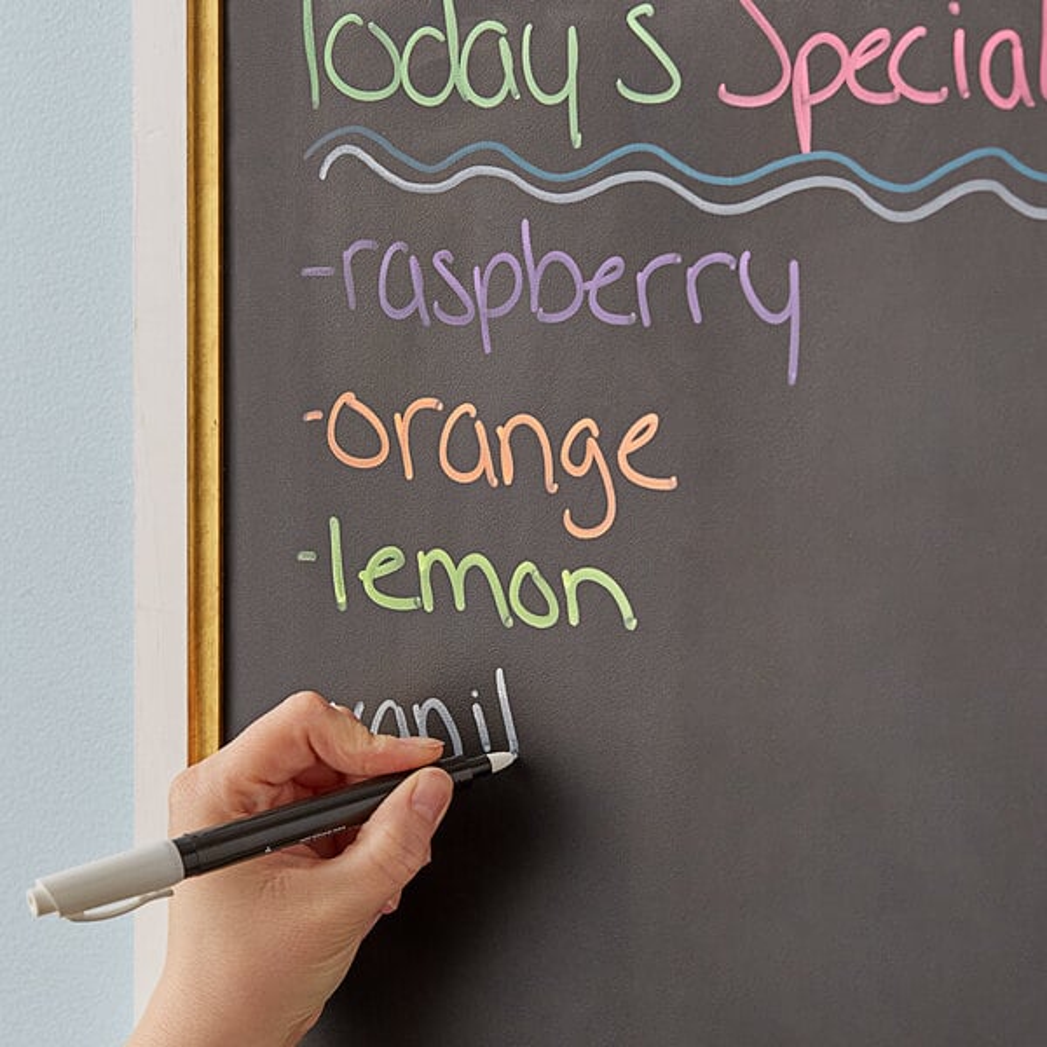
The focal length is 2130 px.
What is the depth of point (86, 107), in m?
0.79
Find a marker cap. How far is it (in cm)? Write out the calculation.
Pixel: (107, 880)
Opposite edges: (28, 903), (180, 859)
Apparent span = sqrt((180 - 28)^2 + (903 - 859)^2) = 158 px
Actual span: about 4.8 cm
Distance = focal length * actual span / apparent span = 2130 * 4.8 / 158 = 64.7 cm
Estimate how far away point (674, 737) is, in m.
0.69
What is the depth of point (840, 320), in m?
0.67
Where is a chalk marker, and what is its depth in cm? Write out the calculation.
Pixel: (225, 847)
Opposite edges: (30, 910), (512, 752)
Apparent span = sqrt((512 - 30)^2 + (910 - 752)^2) = 507 px
Actual span: about 15.8 cm
Distance = focal length * actual span / apparent span = 2130 * 15.8 / 507 = 66.4 cm
